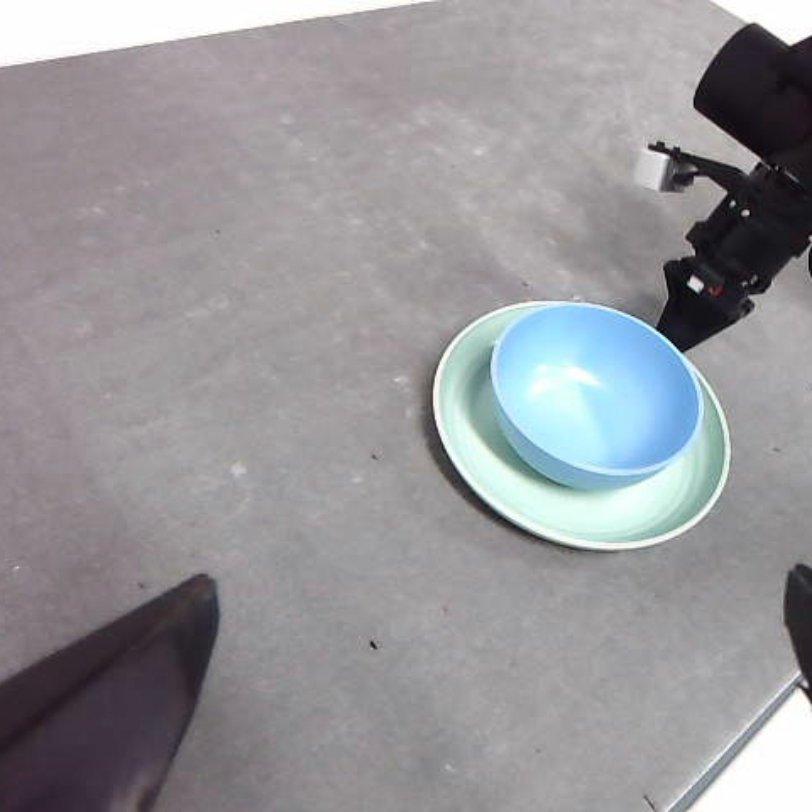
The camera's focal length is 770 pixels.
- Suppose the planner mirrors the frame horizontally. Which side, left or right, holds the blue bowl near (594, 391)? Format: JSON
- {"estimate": "left"}
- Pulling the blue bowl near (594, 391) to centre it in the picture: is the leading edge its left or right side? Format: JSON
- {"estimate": "left"}
